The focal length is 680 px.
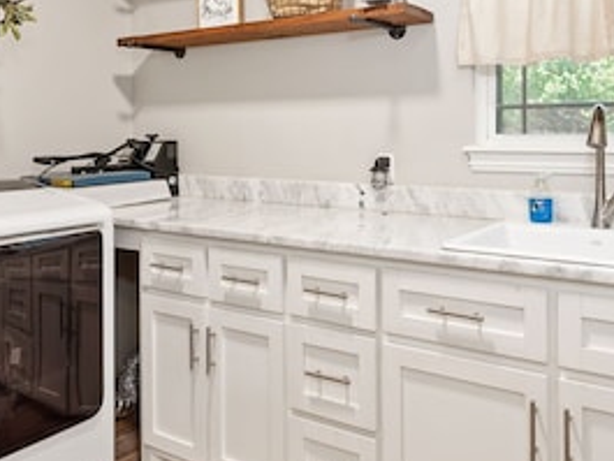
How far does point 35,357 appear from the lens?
222 centimetres

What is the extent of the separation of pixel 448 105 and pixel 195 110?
128 centimetres

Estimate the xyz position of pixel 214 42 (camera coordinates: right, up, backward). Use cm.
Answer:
(-40, 83, -293)

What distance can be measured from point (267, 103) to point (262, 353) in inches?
44.7

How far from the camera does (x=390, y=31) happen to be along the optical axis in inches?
95.7

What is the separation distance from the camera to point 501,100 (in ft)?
7.66

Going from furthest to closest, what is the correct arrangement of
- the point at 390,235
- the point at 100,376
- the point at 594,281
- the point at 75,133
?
the point at 75,133
the point at 100,376
the point at 390,235
the point at 594,281

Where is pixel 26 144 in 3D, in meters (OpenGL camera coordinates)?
(-1.20, 0.39, -3.01)

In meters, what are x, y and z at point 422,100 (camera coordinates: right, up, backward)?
(0.43, 0.48, -2.42)

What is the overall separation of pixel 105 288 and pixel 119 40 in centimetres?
130

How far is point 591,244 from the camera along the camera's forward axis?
2.02 m

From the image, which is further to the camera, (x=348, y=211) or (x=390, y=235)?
(x=348, y=211)

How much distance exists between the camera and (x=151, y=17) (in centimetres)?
325

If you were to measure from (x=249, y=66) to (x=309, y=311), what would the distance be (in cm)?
130

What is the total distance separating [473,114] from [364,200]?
1.76 feet

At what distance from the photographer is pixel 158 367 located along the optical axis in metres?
2.50

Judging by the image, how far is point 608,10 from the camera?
193cm

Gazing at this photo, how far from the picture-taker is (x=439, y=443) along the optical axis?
1.85m

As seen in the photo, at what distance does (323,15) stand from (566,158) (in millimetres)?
983

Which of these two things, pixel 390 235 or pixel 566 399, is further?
pixel 390 235

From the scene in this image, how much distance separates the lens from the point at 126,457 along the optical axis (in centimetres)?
277

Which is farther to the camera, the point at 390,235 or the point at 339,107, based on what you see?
the point at 339,107

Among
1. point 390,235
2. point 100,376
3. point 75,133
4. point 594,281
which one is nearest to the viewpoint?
point 594,281
